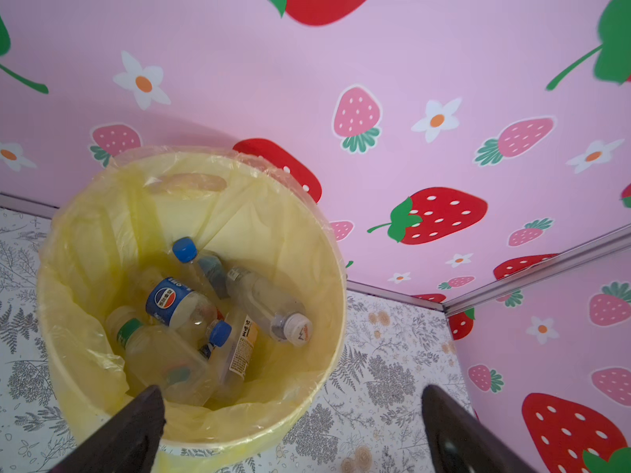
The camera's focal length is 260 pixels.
What's the spatial distance between point (454, 267) and the yellowish bag at (99, 254)? No need to be exact.
Answer: 76 cm.
What's the spatial distance between point (24, 126) and point (414, 413)? No need to be exact.
Answer: 87 cm.
What's the spatial distance between point (79, 49) and point (275, 319)? No need to be exact.
Answer: 38 cm.
